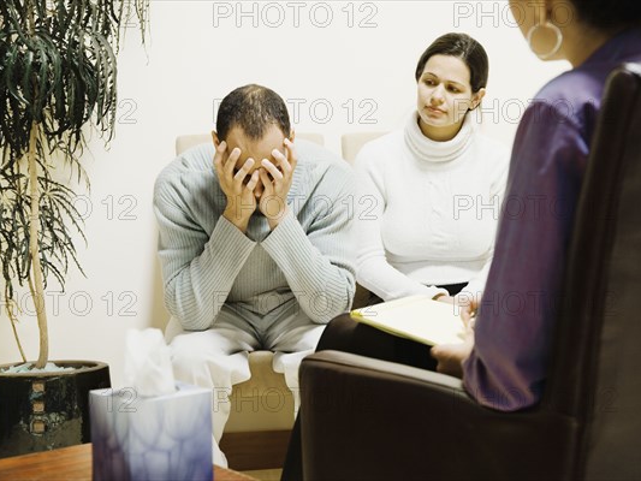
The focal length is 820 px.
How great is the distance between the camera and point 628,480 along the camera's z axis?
2.92 ft

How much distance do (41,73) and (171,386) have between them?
1.32 m

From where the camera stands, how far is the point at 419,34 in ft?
8.82

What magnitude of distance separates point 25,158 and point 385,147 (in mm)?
1050

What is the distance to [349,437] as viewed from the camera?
1030 millimetres

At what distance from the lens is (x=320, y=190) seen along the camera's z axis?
2.11 m

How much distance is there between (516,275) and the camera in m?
0.88

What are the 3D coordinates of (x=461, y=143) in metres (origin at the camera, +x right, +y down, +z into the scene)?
(0.41, -0.28, 2.36)

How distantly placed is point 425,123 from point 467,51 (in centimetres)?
24

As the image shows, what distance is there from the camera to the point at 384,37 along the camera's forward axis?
2.67m

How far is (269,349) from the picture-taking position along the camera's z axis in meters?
2.11

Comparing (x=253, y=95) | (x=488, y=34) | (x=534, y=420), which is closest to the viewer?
(x=534, y=420)

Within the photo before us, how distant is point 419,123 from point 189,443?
163 cm

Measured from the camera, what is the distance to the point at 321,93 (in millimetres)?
2617

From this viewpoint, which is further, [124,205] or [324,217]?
[124,205]

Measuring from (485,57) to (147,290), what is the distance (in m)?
1.24

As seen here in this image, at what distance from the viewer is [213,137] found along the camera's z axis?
1.98 metres

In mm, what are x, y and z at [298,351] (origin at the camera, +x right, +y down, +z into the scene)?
(-52, 270, 1994)

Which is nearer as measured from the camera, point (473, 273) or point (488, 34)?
point (473, 273)

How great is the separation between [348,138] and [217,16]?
55 cm

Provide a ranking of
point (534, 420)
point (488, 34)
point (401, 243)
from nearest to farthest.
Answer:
point (534, 420) < point (401, 243) < point (488, 34)

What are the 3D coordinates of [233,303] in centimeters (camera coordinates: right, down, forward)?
(-23, 16, 215)

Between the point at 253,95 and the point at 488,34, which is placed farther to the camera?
the point at 488,34
